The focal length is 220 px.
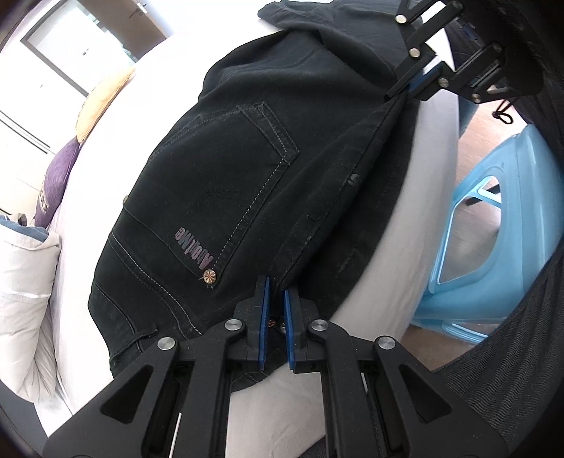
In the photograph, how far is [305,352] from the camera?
0.225 ft

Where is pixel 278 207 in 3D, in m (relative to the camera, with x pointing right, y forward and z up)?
(-0.002, 0.130, 0.017)

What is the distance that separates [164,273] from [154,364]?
3.78 inches

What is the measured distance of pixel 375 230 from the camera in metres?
0.127

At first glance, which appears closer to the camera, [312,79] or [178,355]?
[178,355]

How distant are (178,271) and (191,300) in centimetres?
2.2

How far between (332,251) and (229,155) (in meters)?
0.098

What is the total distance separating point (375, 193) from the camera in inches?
5.15

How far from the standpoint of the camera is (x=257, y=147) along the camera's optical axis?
0.145 meters

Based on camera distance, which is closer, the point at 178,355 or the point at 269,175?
the point at 178,355

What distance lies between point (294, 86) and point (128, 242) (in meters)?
0.189

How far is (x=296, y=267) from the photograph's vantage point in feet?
0.394

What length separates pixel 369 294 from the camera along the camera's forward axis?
122mm

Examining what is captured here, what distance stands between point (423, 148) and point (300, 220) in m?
0.115

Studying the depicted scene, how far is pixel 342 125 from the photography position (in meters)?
0.141

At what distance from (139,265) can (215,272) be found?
0.069 metres

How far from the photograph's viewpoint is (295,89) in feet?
0.500

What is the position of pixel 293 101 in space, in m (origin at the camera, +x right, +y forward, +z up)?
(0.010, 0.152, 0.109)

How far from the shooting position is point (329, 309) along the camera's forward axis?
0.122 meters

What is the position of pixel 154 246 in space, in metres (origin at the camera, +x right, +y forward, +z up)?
(-0.094, 0.142, -0.008)

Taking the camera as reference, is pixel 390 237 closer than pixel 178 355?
No
